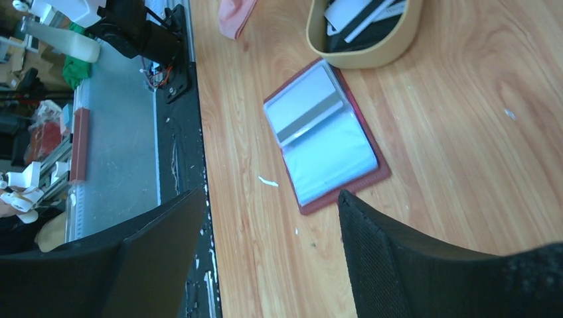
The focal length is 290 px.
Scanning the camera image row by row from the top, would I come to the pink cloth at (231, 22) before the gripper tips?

yes

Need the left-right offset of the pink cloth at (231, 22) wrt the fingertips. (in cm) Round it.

7 cm to the left

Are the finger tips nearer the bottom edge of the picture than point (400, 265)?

no

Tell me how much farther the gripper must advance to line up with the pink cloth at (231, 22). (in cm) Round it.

36 cm

